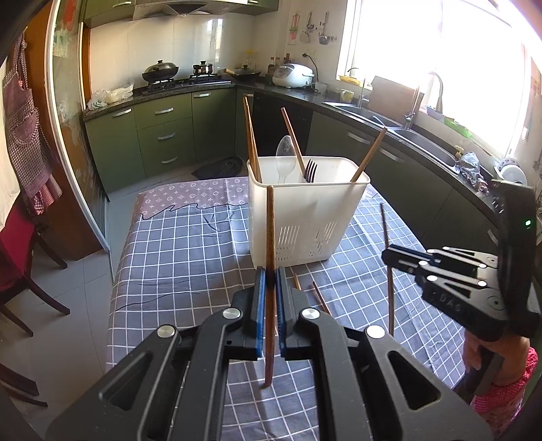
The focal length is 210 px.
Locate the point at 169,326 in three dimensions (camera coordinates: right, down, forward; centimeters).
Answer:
(-3.9, 4.1, 6.7)

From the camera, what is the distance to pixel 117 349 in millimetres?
187

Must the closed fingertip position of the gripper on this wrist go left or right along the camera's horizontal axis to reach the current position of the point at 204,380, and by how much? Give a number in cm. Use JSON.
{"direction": "left", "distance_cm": 1.9}

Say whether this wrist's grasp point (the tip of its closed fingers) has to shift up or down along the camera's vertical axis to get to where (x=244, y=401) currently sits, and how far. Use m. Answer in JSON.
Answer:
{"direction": "down", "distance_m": 0.172}

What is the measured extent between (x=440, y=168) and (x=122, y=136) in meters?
1.929

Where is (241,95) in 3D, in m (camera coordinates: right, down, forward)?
(-0.232, -1.051, 1.495)

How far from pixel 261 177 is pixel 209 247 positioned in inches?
6.24

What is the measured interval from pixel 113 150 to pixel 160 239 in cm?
145.3

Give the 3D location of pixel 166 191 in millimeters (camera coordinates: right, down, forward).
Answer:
(-239, -72, 442)

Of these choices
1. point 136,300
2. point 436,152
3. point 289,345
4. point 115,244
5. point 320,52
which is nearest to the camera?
point 289,345

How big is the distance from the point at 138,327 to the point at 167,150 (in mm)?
1657

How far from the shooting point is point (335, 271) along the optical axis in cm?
32.4

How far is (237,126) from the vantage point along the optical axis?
1.750 m

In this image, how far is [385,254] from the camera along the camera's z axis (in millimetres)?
191

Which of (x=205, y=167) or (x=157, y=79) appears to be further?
(x=205, y=167)

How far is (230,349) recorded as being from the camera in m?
0.066

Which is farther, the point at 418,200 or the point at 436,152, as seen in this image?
the point at 436,152

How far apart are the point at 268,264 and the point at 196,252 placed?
243 mm

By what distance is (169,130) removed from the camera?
142.7 centimetres

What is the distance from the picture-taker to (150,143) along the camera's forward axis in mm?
1392

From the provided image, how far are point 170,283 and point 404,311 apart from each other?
376 millimetres

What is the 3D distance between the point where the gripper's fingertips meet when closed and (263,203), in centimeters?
10.3

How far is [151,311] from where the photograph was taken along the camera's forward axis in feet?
0.792

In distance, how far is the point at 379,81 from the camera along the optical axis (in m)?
1.069

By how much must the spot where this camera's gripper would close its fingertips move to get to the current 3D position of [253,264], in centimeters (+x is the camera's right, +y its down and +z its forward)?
(-2.4, 2.8, 17.8)

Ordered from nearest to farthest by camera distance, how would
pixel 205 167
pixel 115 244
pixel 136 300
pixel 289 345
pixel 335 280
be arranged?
pixel 289 345 < pixel 136 300 < pixel 335 280 < pixel 115 244 < pixel 205 167

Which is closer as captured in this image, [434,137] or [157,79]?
[434,137]
